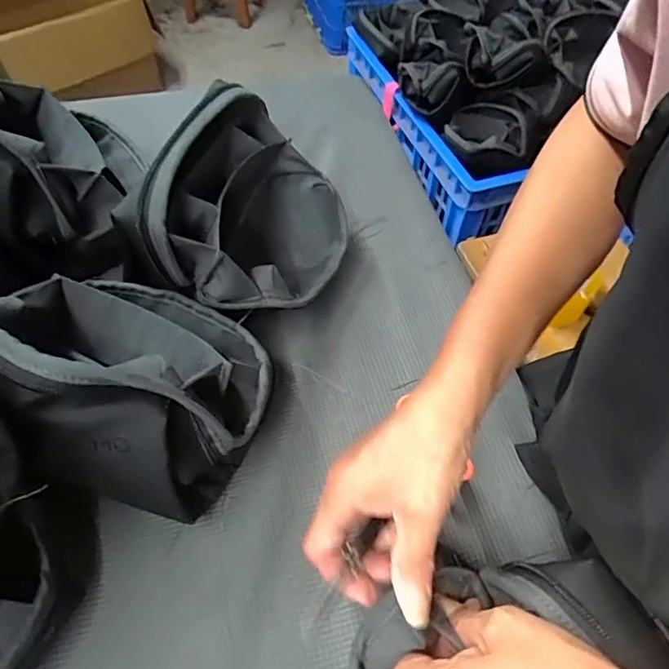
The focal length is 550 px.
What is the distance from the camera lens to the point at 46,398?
0.259 meters

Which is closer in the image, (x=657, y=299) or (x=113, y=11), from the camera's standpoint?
(x=657, y=299)

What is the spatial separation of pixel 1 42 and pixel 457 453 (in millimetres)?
2740

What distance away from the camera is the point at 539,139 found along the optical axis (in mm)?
1019

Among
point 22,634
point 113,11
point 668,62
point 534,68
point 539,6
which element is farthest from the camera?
point 113,11

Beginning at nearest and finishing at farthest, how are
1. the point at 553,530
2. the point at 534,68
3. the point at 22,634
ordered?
the point at 22,634, the point at 553,530, the point at 534,68

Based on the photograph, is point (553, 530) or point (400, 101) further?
point (400, 101)

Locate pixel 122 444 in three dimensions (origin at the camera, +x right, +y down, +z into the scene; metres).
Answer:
(-0.107, 0.056, 0.277)

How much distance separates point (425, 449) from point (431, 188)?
3.239ft

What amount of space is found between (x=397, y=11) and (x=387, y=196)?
0.878m

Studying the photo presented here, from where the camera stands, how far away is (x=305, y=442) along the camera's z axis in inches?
14.93

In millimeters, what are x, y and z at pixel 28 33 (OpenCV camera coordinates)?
(-1232, -1216, 2202)

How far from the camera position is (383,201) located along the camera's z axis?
0.519m

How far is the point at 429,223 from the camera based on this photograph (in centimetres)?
50.5

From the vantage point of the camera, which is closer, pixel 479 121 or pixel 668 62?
pixel 668 62

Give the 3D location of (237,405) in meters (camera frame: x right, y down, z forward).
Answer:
(-0.061, 0.045, 0.345)

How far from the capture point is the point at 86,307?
1.186ft

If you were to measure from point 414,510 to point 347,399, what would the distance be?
15.1 cm

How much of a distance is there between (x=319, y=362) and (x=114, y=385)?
0.180 metres

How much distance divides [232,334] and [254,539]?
13.7 centimetres

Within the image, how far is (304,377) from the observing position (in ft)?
1.334

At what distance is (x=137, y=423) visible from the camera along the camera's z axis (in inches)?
10.79

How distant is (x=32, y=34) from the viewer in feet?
7.301
